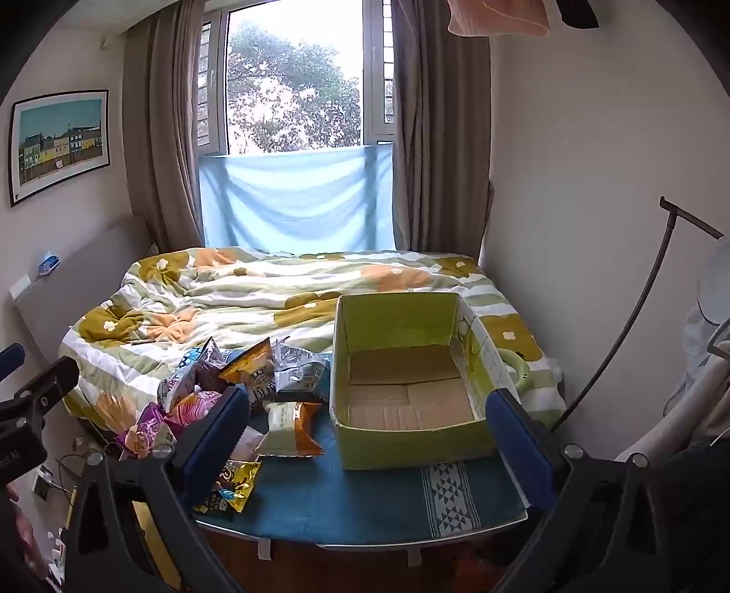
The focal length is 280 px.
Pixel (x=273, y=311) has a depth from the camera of 1.04 m.
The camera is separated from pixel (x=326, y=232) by 1.66 m.
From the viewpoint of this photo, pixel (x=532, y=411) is 0.65 m away.
